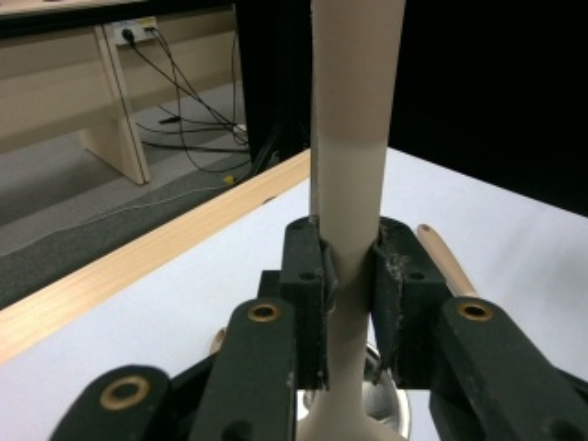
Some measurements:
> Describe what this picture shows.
A dark two-fingered gripper holds a long beige handle upright over a white, wood-edged table, with a shiny metal item below and cables on the floor behind.
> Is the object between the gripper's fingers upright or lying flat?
It is being held upright.
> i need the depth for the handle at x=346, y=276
3.8 in
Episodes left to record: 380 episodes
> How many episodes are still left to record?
380 episodes
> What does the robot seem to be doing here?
Holding a utensil by its handle
